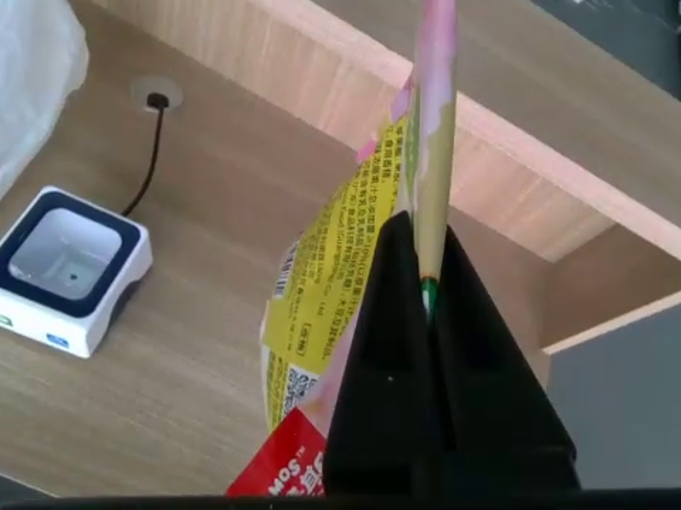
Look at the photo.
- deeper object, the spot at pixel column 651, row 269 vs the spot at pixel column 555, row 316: spot at pixel column 555, row 316
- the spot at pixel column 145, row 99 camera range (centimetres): 54.0
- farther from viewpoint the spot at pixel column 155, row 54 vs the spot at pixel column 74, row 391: spot at pixel column 155, row 54
